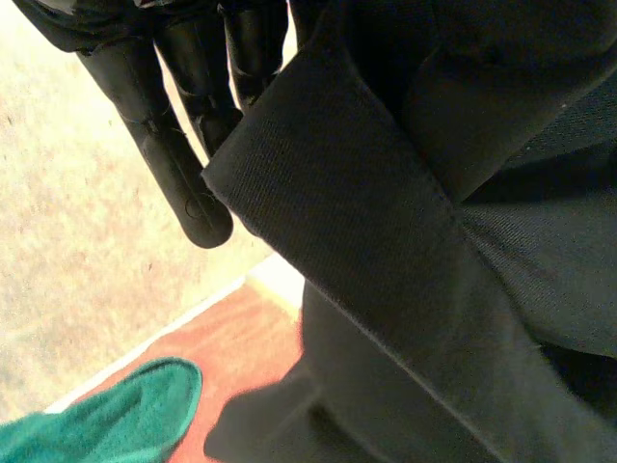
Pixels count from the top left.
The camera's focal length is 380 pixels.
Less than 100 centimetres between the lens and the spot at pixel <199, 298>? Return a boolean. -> True
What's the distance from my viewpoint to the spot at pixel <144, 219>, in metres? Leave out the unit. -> 0.600
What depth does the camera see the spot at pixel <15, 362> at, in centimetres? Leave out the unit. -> 55.1
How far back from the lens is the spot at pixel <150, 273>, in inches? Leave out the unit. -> 24.1
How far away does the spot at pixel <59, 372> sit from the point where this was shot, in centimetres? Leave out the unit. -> 57.5
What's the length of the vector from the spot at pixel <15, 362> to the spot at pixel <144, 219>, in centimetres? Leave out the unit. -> 27.5
